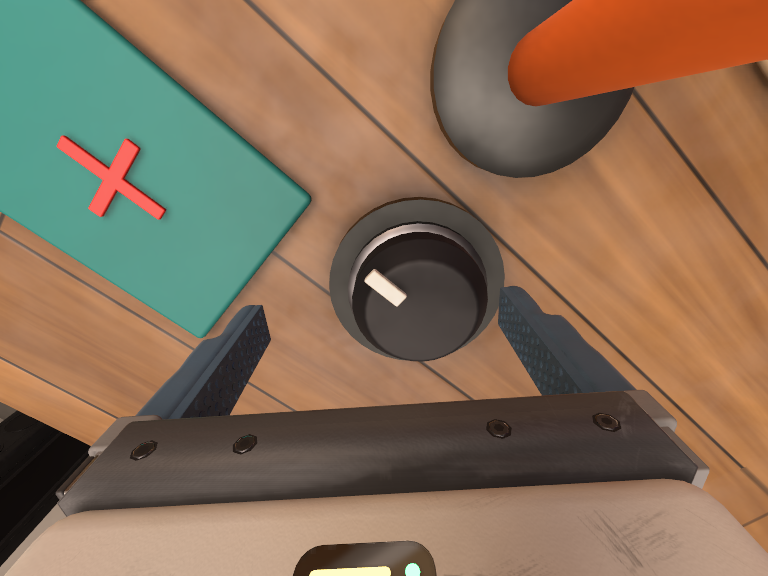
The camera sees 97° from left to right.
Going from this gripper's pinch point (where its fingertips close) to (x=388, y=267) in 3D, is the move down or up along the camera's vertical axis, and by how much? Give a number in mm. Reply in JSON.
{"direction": "up", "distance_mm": 23}

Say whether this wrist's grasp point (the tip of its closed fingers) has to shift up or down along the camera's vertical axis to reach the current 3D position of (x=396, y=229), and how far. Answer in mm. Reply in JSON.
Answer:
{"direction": "up", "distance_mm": 45}

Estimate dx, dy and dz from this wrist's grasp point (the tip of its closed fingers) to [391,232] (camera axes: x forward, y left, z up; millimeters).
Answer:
(27, -5, 43)

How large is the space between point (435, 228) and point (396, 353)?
7.3 cm

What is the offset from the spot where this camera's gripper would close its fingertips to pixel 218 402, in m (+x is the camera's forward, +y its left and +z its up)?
(-0.048, 0.055, -0.026)

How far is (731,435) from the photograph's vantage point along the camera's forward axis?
0.916ft

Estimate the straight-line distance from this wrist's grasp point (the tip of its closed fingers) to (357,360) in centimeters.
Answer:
9.9

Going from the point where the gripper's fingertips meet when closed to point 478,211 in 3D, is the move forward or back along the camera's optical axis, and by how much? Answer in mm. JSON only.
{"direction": "forward", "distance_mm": 43}

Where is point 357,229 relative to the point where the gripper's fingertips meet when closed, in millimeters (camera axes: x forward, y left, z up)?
(33, 14, 46)

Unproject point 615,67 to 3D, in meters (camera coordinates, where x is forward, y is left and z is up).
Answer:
(0.094, -0.063, 0.060)

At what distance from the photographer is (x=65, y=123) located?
181mm

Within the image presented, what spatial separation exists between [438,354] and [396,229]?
0.073 m

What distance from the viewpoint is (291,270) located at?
0.223m

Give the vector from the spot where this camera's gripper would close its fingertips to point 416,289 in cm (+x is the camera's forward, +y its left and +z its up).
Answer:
(1.1, -1.8, 1.2)

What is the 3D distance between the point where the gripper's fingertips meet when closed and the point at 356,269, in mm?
45

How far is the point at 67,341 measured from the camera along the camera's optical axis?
0.246 m

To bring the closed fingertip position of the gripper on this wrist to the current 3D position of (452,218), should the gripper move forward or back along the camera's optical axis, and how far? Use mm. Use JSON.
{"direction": "forward", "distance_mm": 30}

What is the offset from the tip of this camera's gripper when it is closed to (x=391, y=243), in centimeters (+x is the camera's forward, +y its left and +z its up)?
(1.7, -0.5, 3.6)

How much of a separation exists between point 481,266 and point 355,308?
7.7 cm

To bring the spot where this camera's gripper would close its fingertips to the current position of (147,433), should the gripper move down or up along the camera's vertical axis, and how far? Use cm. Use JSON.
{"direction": "down", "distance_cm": 1.9}
